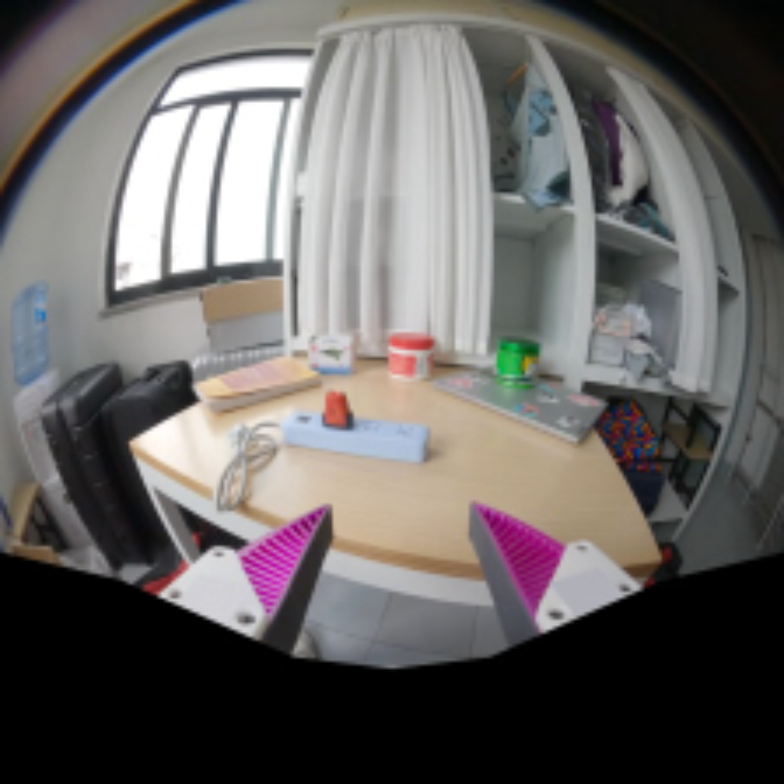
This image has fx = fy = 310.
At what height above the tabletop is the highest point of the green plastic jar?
about 0.103 meters
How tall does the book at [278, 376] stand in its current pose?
about 0.031 meters
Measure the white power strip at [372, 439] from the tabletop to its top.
about 0.034 meters
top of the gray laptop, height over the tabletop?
about 0.020 meters
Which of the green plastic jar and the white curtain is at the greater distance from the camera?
the white curtain
